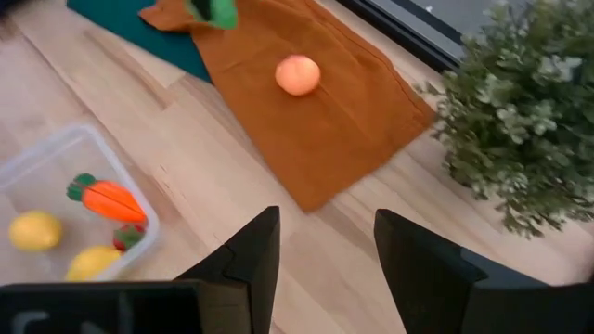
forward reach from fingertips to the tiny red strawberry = 17.7 cm
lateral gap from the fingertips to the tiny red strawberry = left by 19.1 cm
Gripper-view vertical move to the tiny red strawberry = down
